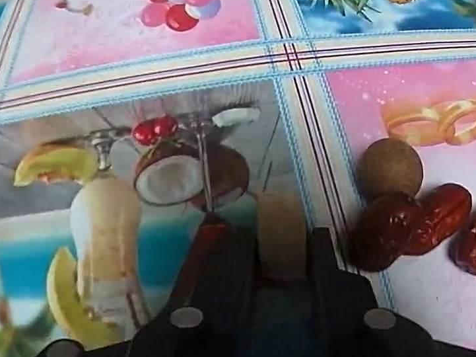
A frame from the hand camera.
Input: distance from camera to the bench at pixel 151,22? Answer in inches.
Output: approximately 7.0in
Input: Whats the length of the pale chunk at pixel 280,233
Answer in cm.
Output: approximately 2.7cm
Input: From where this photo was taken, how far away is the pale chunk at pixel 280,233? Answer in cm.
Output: approximately 10.9cm
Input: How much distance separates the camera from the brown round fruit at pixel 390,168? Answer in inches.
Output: approximately 4.9in
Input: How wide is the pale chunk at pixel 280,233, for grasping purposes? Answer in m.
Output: approximately 0.014m
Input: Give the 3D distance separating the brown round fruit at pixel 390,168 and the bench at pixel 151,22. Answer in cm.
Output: approximately 12.5cm
